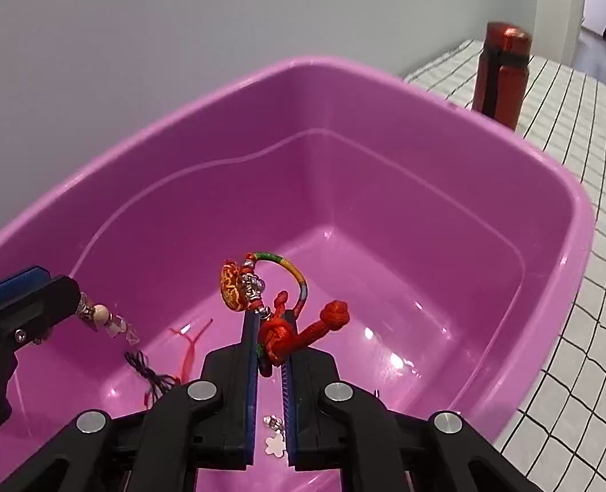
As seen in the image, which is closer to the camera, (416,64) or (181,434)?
(181,434)

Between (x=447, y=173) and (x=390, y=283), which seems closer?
(x=447, y=173)

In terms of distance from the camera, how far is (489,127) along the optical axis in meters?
0.181

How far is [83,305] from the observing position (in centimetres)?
13.2

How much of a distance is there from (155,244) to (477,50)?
0.832 m

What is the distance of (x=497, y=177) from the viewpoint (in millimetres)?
191

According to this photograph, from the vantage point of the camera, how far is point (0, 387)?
0.068 m

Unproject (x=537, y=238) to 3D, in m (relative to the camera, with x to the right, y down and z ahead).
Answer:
(0.144, -0.004, 0.178)

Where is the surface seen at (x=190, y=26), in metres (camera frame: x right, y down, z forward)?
(-0.105, -0.218, 0.283)

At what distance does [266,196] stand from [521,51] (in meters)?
0.365

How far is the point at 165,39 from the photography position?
0.274 m

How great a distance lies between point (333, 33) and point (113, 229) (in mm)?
391

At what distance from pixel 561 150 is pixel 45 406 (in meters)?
0.724

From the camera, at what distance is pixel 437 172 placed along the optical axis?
0.753 feet

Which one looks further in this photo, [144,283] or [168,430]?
[144,283]

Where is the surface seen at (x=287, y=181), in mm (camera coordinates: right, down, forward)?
(-13, -59, 315)

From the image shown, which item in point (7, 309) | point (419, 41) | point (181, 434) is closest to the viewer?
point (181, 434)

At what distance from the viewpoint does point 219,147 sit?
252 mm

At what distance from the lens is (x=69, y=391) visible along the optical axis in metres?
0.238

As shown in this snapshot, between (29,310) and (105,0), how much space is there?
0.878 feet

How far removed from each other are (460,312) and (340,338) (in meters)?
0.109

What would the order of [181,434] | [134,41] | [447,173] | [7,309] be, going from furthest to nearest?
[134,41] > [447,173] > [7,309] > [181,434]

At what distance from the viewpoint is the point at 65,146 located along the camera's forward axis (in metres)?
0.259
